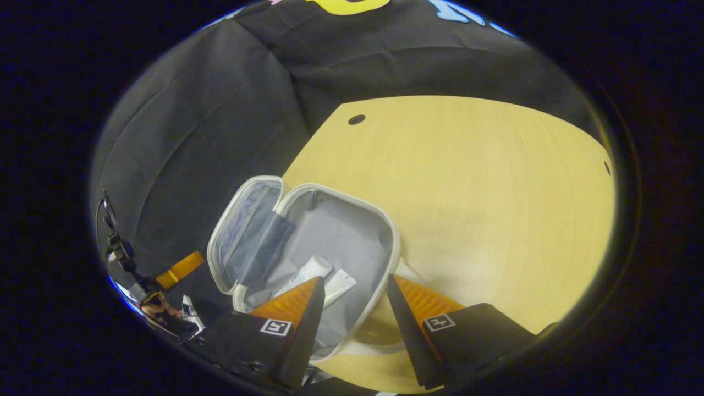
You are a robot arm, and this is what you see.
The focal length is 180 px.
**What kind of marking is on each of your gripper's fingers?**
A black-and-white square marker

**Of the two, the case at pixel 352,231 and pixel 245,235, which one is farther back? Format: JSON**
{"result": "pixel 245,235"}

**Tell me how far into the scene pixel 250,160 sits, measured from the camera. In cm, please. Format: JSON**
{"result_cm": 76.0}

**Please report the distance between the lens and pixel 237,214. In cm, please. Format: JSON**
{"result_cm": 35.8}

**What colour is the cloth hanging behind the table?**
Black

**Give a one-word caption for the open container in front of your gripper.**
Case

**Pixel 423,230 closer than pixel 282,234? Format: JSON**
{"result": true}

